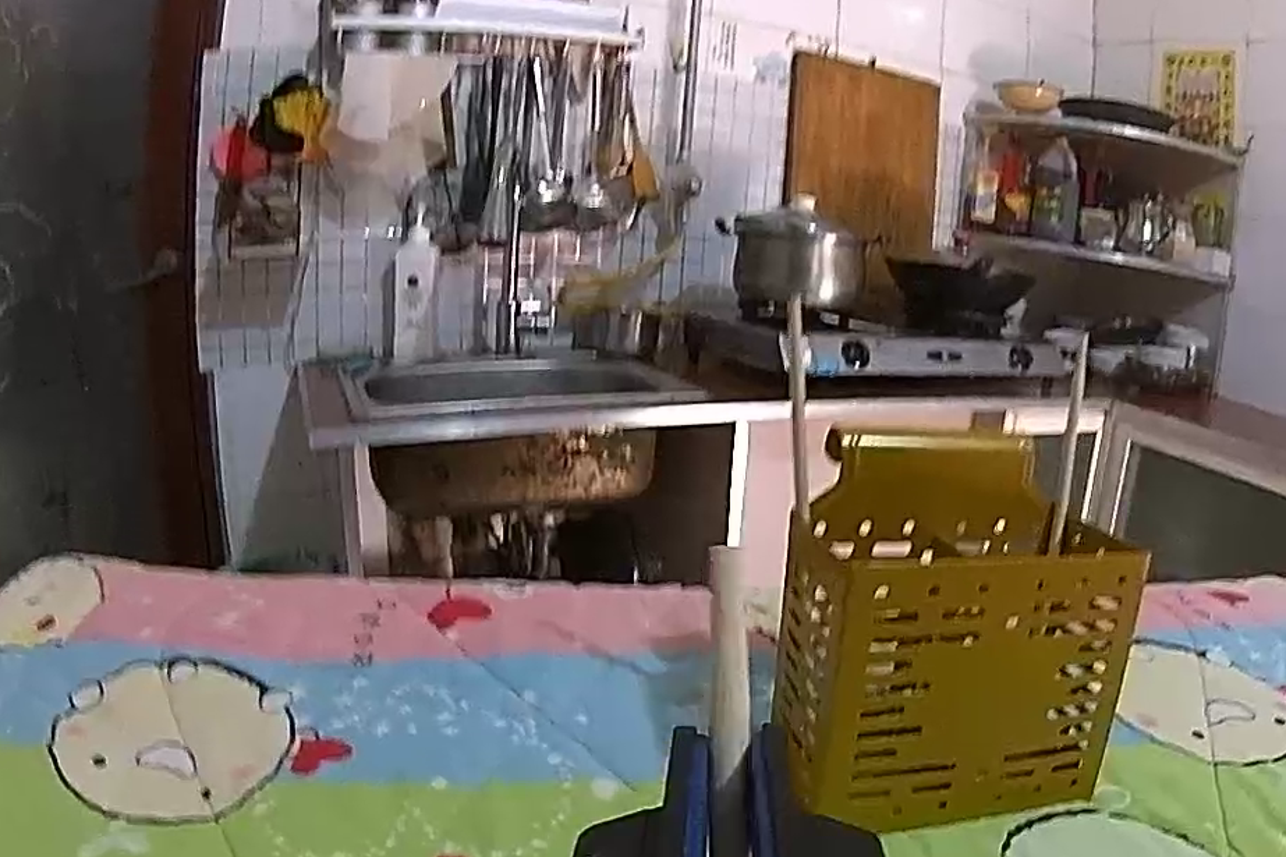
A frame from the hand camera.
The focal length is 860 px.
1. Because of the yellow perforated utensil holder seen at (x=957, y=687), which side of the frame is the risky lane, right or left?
Right
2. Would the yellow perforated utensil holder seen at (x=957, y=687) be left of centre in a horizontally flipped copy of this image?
Yes
